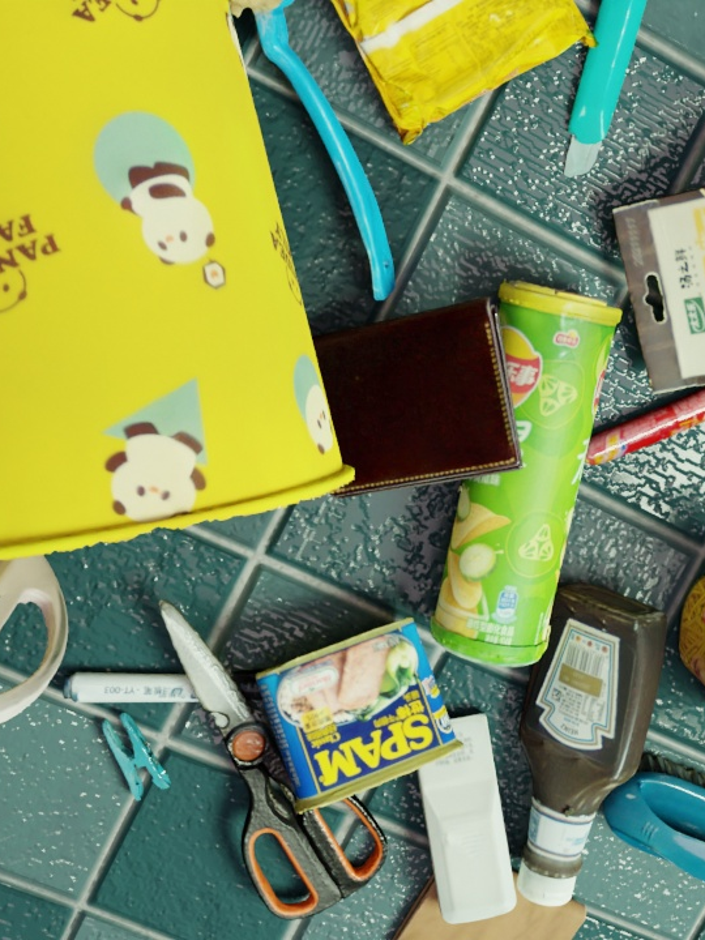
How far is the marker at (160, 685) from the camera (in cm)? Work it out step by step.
Edges: (63, 688), (255, 686)
Real size parallel to the image plane ≈ 11.5 cm
Size in pixels = √((255 − 63)² + (688 − 686)²) = 192 px
Focal length ≈ 1200 px
Depth = focal length × real size / size in pixels = 1200 × 11.5 / 192 = 71.9 cm
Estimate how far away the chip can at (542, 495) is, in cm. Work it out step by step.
Edges: (559, 289), (476, 661)
Real size parallel to the image plane ≈ 22.2 cm
Size in pixels = √((559 − 476)² + (661 − 289)²) = 381 px
Depth = focal length × real size / size in pixels = 1200 × 22.2 / 381 = 69.9 cm
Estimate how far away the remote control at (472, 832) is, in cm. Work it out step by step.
Edges: (452, 719), (485, 920)
Real size parallel to the image plane ≈ 12.7 cm
Size in pixels = √((485 − 452)² + (920 − 719)²) = 204 px
Depth = focal length × real size / size in pixels = 1200 × 12.7 / 204 = 74.7 cm
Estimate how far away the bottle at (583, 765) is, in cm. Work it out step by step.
Edges: (617, 594), (538, 905)
Real size parallel to the image plane ≈ 19.7 cm
Size in pixels = √((617 − 538)² + (905 − 594)²) = 321 px
Depth = focal length × real size / size in pixels = 1200 × 19.7 / 321 = 73.6 cm
